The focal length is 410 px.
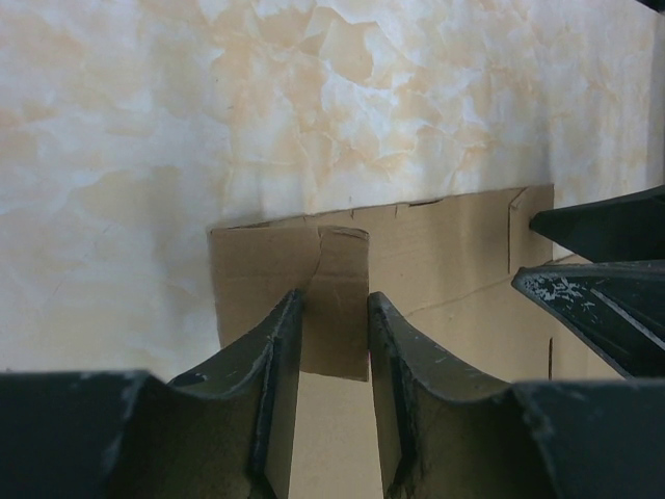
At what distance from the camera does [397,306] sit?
21.2 cm

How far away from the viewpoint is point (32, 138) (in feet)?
0.382

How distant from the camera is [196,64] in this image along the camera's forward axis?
0.141 meters

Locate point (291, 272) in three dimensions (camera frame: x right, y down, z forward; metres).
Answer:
(-0.017, 0.008, 0.147)

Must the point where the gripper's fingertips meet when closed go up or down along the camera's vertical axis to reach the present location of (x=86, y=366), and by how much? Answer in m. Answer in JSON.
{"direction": "down", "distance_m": 0.019}

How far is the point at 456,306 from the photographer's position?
24.2 cm

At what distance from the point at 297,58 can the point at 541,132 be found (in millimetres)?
194

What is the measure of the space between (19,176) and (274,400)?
0.101m

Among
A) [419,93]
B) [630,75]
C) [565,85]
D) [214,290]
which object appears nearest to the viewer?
[214,290]

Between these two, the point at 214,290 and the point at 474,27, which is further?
the point at 474,27

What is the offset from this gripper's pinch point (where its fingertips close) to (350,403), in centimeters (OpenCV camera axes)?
(0.5, 5.7, 5.1)

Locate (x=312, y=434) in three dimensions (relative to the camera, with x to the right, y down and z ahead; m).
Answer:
(-0.012, 0.086, 0.188)

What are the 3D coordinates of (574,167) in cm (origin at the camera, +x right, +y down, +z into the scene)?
(18.2, -6.3, 31.0)

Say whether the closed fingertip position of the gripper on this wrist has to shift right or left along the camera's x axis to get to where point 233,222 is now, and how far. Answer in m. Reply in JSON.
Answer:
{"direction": "left", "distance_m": 0.041}

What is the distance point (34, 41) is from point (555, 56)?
29.7cm

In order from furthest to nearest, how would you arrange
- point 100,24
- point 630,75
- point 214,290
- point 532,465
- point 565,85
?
point 630,75
point 565,85
point 214,290
point 100,24
point 532,465

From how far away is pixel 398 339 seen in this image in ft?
0.323

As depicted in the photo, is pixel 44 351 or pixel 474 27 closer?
pixel 44 351

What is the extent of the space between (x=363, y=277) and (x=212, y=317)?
61 mm

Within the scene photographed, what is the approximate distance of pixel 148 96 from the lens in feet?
0.436

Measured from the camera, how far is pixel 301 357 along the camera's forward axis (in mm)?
149

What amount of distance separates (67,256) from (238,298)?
0.188 ft

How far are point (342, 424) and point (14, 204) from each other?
6.33 inches

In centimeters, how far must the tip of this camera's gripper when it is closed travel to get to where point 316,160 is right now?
6.3

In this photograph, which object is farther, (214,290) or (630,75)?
(630,75)

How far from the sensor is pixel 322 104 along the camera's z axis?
0.173 metres

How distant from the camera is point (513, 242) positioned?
0.270 metres
